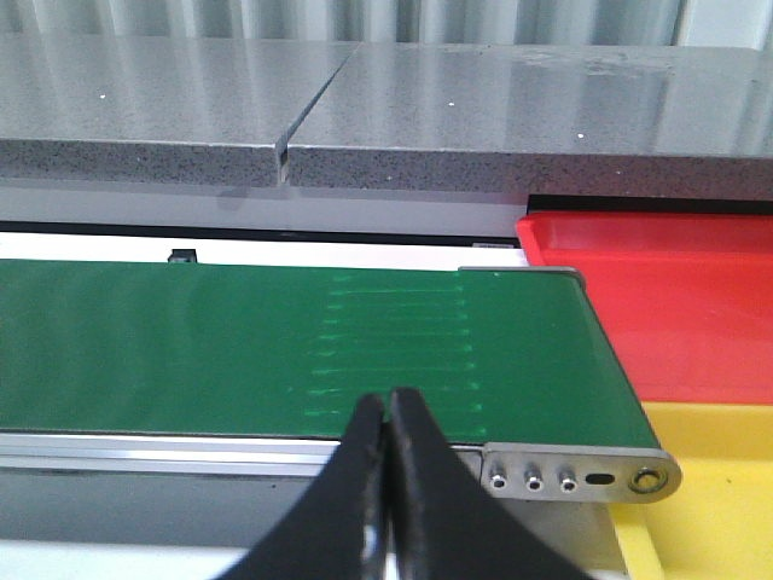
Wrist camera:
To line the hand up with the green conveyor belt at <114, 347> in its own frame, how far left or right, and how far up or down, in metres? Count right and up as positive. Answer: [-0.142, -0.071]
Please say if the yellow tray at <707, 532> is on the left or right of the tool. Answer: right
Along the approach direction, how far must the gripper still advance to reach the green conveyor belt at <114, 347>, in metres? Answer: 0.176
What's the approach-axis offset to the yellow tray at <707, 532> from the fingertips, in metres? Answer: 0.132
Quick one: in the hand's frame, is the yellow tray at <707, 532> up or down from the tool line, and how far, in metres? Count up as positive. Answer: -0.147
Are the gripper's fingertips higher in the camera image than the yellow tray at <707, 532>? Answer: yes
